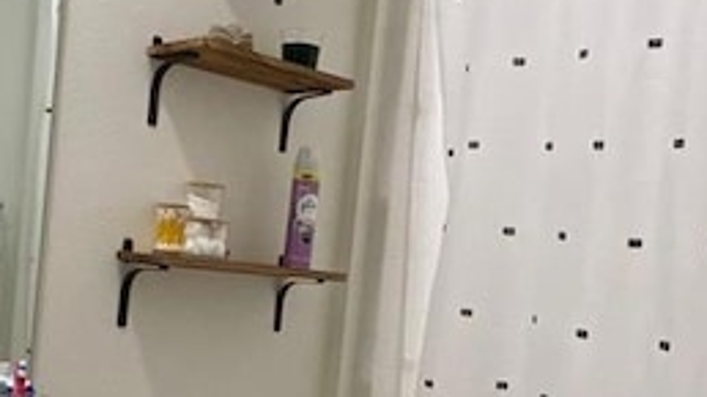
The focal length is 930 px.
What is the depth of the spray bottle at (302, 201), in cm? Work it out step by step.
Endpoints: (310, 149), (294, 270)
Actual size: about 23.5 cm
Apparent size = sqrt((310 - 294)^2 + (270 - 149)^2) = 122 px
Distance from the camera = focal length * actual size / apparent size = 930 * 23.5 / 122 = 179.1 cm
